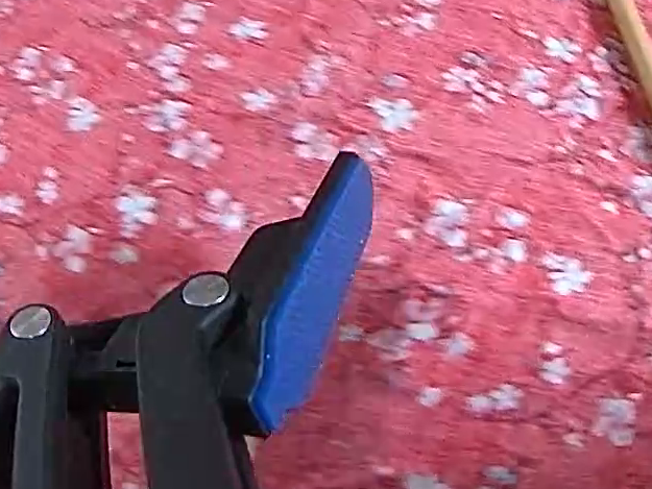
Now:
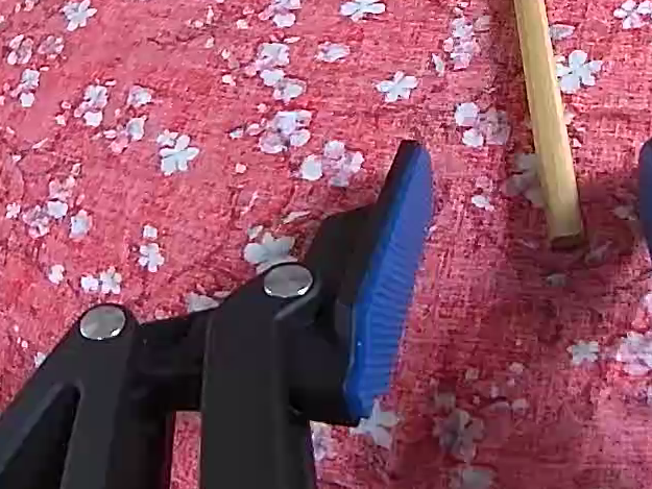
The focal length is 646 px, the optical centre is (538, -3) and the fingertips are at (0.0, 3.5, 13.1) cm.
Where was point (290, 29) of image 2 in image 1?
[189, 36]
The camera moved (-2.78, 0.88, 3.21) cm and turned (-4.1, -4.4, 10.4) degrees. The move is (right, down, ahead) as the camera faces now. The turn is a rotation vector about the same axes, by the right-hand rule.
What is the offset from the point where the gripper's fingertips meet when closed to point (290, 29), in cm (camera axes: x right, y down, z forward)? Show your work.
Same point in image 1: (189, 36)
Lens distortion: too large to triangulate
Depth by eye ≈ 15.0 cm
Right of the camera ≈ -6.1 cm
Down from the camera ≈ 0.8 cm
From the fingertips = (right, down, depth) - fingertips = (-6.1, 0.8, 15.0) - (0.0, 3.5, 13.1) = (-6.1, -2.7, 1.9) cm
Between the fingers? no
